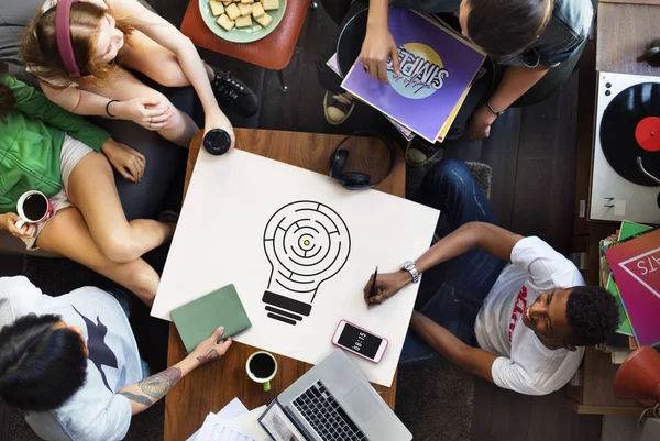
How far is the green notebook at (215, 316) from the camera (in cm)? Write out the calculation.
Opposite edges: (178, 333), (243, 304)
Real size ~ 19.7 cm
Size in the image = sqrt((243 - 178)**2 + (333 - 304)**2) = 71 px
Focal length ~ 510 px
Distance = focal length * real size / size in the image = 510 * 19.7 / 71 = 141.5 cm
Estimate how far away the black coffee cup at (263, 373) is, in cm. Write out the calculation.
Opposite edges: (264, 351), (264, 390)
Real size ~ 10.9 cm
Size in the image = 390 - 351 = 39 px
Distance = focal length * real size / size in the image = 510 * 10.9 / 39 = 142.5 cm
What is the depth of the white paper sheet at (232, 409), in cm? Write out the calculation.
Opposite edges: (220, 417), (240, 400)
Real size ~ 7.1 cm
Size in the image = sqrt((240 - 220)**2 + (417 - 400)**2) = 26 px
Distance = focal length * real size / size in the image = 510 * 7.1 / 26 = 139.3 cm
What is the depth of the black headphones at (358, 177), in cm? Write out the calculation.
Opposite edges: (329, 160), (396, 160)
Real size ~ 18.4 cm
Size in the image = 396 - 329 = 67 px
Distance = focal length * real size / size in the image = 510 * 18.4 / 67 = 140.1 cm
